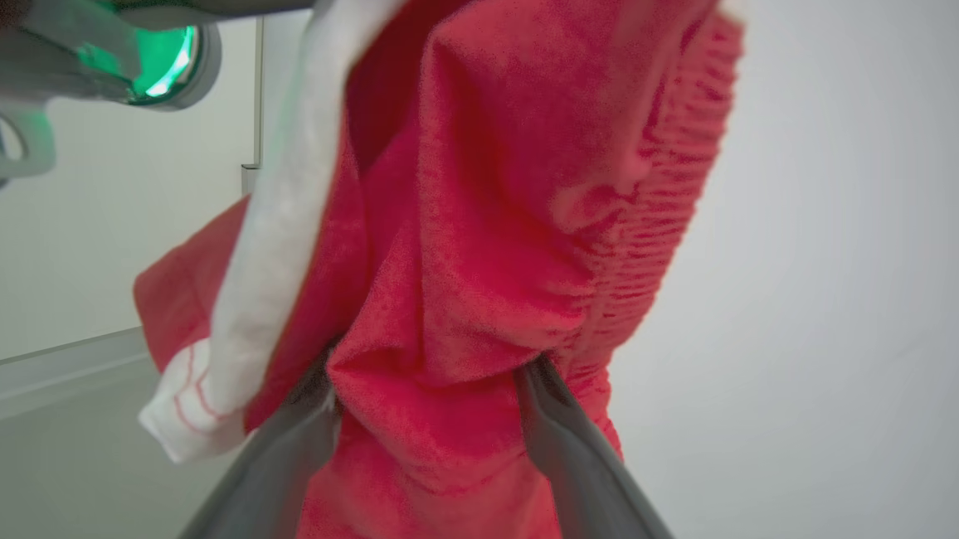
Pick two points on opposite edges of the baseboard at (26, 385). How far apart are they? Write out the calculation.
Actual span ≈ 8.9 cm
Edges: (19, 357), (33, 410)
Apparent span = sqrt((33 - 19)^2 + (410 - 357)^2) = 55 px
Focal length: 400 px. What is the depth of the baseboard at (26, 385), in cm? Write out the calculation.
Depth = focal length * actual span / apparent span = 400 * 8.9 / 55 = 64.7 cm
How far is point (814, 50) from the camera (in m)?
0.331
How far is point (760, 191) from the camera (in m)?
0.387
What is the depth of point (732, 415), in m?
0.456
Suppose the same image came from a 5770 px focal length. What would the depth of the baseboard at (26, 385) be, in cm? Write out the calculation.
Depth = focal length * actual span / apparent span = 5770 * 8.9 / 55 = 933.7 cm
